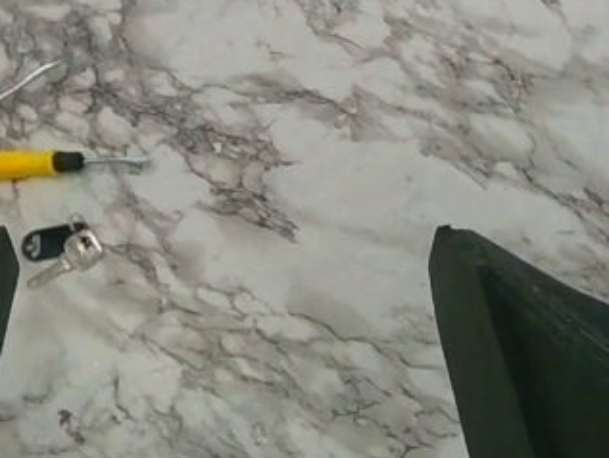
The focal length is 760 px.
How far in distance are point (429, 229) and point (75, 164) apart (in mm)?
241

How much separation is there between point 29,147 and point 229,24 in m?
0.176

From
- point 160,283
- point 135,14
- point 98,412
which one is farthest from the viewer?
point 135,14

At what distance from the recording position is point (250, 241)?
0.476 metres

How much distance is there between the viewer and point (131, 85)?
54.9 centimetres

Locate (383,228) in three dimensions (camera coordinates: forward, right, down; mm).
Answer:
(468, 47, -1)

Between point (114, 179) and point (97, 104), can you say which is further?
point (97, 104)

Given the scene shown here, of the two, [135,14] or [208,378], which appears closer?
[208,378]

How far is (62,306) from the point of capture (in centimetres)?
47.3

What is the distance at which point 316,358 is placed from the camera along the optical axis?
0.437 meters

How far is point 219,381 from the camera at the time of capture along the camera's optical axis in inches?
17.23

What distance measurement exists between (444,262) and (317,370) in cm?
29.8

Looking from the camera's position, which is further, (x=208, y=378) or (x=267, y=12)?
(x=267, y=12)

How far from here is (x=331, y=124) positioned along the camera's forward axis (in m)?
0.508

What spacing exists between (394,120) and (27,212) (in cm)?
25.9

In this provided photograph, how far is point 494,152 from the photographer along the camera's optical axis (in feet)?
1.580

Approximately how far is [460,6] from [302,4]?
116mm

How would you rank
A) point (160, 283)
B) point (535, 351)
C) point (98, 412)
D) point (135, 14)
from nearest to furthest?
point (535, 351), point (98, 412), point (160, 283), point (135, 14)

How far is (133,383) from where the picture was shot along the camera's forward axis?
44.4cm

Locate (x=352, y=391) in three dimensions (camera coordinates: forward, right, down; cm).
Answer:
(42.6, 2.5, 8.8)

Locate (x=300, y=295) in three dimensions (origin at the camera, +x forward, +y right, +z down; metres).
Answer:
(0.455, -0.003, 0.039)

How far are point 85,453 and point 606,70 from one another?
40.0cm

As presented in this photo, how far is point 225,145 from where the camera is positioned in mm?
513
